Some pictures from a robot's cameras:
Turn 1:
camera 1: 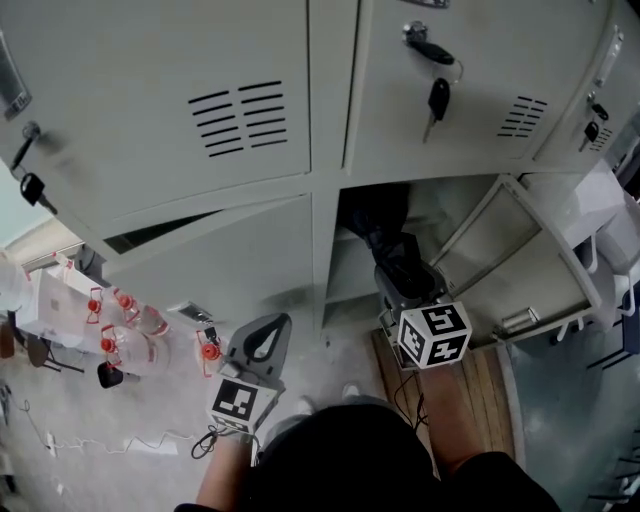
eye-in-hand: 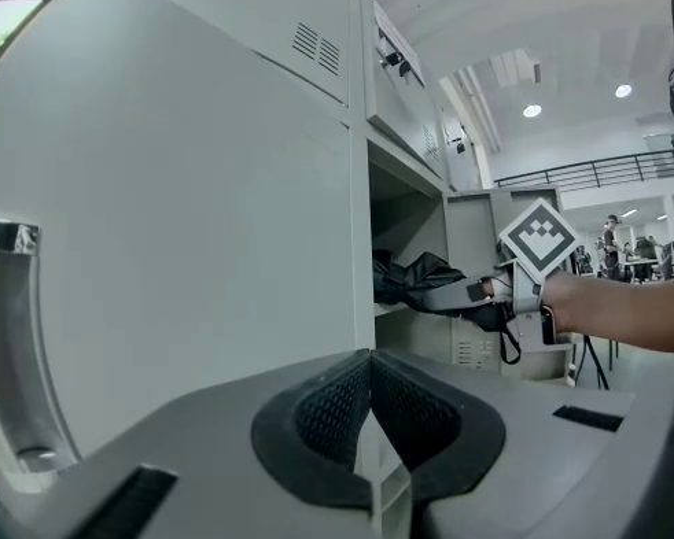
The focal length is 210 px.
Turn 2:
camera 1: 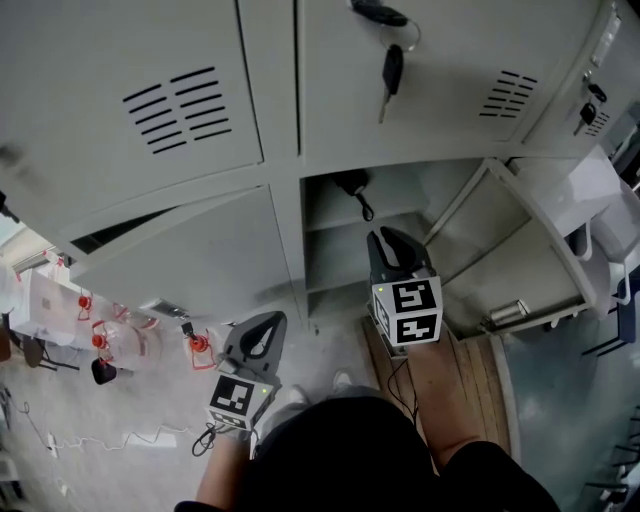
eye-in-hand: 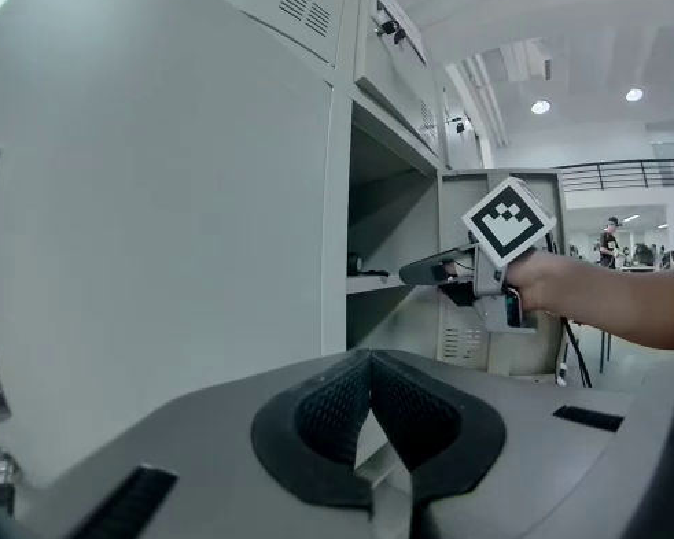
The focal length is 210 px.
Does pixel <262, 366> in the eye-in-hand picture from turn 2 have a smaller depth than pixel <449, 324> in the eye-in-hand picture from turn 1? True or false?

true

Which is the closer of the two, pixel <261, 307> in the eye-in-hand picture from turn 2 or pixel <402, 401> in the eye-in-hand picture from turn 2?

pixel <402, 401> in the eye-in-hand picture from turn 2

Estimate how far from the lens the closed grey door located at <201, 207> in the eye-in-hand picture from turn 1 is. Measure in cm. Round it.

10

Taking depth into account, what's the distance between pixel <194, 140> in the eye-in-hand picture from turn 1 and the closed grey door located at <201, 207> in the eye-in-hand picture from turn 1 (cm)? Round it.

4

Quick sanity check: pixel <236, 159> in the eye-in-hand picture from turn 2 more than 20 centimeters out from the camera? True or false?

false

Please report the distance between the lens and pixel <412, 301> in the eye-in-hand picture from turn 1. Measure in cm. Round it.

28

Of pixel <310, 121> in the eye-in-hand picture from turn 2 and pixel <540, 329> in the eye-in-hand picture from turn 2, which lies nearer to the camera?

pixel <310, 121> in the eye-in-hand picture from turn 2

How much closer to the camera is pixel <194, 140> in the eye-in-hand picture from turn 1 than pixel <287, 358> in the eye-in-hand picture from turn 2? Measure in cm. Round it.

6

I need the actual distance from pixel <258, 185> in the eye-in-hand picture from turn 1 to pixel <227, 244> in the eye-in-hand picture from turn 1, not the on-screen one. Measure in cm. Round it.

4

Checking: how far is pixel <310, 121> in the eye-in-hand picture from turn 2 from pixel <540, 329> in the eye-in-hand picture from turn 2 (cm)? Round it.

50

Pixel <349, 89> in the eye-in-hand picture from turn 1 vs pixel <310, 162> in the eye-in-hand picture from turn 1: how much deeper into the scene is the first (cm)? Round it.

5

